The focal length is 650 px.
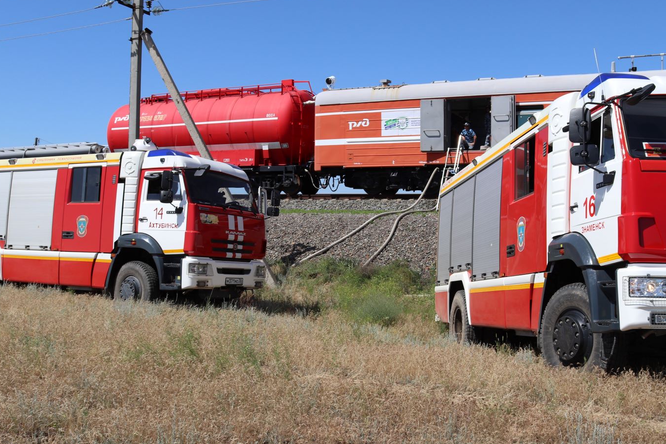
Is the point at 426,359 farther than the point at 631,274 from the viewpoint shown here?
Yes

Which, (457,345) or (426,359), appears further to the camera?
(457,345)

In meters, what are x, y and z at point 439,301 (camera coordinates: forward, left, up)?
(11.31, -1.87, -1.39)

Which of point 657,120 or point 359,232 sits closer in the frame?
point 657,120

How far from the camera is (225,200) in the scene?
12093mm

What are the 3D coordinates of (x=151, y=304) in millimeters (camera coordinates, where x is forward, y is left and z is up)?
(10965, 3020, -1369)

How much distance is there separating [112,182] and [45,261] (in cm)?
238

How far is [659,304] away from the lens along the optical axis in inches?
196

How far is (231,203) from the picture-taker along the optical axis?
12.2 m

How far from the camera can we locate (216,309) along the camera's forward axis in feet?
37.2

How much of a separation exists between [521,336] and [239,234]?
5.54 metres

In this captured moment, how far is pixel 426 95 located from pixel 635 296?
14.9m

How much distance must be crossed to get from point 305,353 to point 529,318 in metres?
2.48

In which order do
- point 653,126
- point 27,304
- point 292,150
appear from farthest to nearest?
point 292,150, point 27,304, point 653,126

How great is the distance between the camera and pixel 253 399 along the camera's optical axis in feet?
16.1

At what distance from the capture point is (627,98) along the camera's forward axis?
535 centimetres

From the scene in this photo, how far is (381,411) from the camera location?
472cm

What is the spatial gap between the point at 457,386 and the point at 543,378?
76cm

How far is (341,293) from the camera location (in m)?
14.0

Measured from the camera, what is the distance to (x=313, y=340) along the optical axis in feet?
24.7

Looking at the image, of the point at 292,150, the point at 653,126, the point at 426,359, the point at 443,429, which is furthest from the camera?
the point at 292,150

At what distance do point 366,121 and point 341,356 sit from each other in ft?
48.0

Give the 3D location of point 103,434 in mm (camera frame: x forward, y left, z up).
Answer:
(4153, 1443, -1340)
